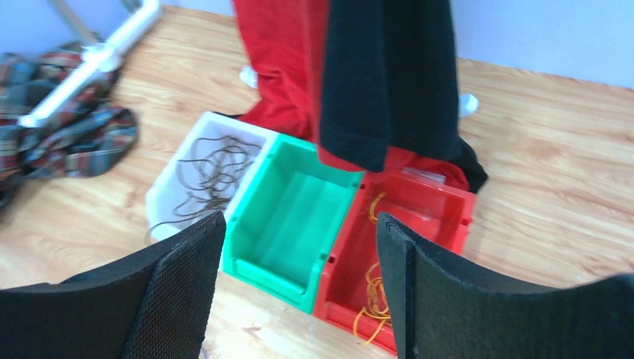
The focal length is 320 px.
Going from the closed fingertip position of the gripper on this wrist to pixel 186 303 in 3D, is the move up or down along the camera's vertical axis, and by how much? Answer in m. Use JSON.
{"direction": "down", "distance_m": 0.021}

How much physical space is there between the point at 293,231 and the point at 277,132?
0.140 m

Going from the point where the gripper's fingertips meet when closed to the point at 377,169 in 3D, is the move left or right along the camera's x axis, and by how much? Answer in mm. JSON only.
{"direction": "right", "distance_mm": 44}

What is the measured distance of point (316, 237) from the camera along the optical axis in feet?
1.389

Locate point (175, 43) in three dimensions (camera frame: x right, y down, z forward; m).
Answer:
(-0.287, -0.279, 0.661)

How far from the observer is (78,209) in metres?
0.507

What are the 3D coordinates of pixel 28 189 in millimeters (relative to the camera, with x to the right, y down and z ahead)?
(-488, 21, 543)

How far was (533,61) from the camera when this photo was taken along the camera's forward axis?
0.480 meters

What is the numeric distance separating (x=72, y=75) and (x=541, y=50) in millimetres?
794

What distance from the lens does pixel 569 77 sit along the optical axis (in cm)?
47.5

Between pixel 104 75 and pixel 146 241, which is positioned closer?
pixel 146 241

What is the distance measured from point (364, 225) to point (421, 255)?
12.62 inches

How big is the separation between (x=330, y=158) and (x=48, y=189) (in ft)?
1.847

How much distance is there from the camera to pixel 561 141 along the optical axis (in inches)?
16.99

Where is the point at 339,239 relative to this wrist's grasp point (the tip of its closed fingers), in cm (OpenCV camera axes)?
(3.2, 4.6, 19.0)

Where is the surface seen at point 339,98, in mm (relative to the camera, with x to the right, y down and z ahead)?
(14, -44, 180)

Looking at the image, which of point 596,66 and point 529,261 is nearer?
point 529,261

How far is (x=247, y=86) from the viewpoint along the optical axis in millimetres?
573

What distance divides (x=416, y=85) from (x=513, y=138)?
331mm

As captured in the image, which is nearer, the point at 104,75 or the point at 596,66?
the point at 596,66

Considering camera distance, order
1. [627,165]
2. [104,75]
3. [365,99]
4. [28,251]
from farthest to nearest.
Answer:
1. [104,75]
2. [28,251]
3. [627,165]
4. [365,99]

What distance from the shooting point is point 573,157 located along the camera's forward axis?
419mm

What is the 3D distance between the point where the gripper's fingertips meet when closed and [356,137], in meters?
0.066

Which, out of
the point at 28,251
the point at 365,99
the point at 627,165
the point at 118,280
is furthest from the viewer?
the point at 28,251

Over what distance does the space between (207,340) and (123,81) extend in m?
0.523

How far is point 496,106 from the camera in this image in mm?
473

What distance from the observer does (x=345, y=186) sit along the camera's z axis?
0.445 meters
